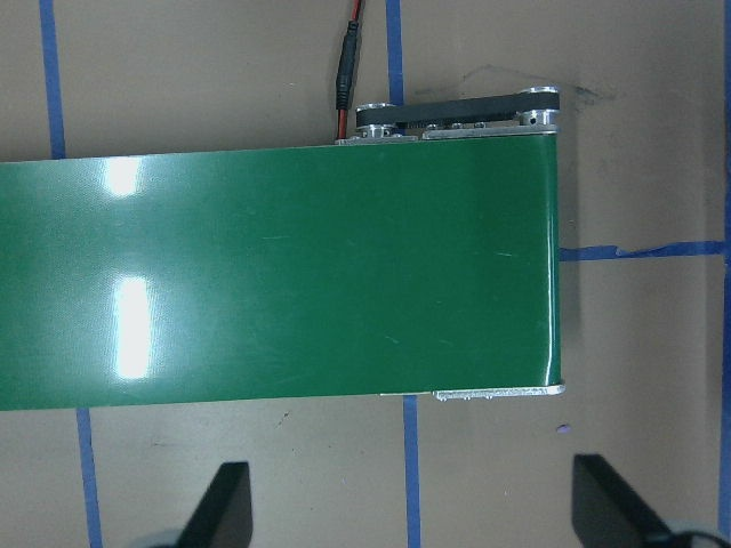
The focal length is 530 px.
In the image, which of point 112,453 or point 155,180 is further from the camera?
point 112,453

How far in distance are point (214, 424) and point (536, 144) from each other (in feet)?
0.972

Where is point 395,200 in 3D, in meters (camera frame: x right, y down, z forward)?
(0.014, -0.041, 0.310)

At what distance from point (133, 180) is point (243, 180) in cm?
6.5

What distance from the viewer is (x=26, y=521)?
1.309 feet

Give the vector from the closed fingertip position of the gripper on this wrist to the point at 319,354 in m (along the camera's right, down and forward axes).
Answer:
(-0.043, -0.010, 0.157)

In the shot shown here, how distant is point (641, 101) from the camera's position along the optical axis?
1.212 feet

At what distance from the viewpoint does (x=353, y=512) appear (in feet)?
1.305

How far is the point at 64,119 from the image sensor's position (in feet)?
1.219

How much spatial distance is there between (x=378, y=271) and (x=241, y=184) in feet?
0.312

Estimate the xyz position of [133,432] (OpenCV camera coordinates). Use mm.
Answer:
(-179, 121, 393)

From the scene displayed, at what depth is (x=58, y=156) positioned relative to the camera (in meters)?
0.374

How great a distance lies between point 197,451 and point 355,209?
0.226m

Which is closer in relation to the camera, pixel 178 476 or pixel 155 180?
pixel 155 180

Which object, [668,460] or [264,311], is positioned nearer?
[264,311]

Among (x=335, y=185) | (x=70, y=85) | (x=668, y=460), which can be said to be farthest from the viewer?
(x=668, y=460)

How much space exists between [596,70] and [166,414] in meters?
0.397

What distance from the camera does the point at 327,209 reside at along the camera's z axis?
1.018 ft

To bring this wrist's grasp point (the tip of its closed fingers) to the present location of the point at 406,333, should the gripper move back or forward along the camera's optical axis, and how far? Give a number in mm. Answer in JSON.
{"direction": "forward", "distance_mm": 156}

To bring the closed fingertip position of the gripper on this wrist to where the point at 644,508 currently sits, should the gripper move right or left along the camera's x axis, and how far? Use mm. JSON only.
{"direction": "right", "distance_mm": 49}

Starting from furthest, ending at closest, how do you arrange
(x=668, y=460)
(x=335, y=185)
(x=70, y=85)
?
(x=668, y=460) > (x=70, y=85) > (x=335, y=185)

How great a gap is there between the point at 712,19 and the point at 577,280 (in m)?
0.203

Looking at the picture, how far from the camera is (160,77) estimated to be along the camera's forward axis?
1.209ft

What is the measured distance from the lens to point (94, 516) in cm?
39.9

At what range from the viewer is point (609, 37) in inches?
14.38

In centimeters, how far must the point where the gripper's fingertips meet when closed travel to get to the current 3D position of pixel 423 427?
24.0

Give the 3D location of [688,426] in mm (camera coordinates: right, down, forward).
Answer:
(235, 116, 391)
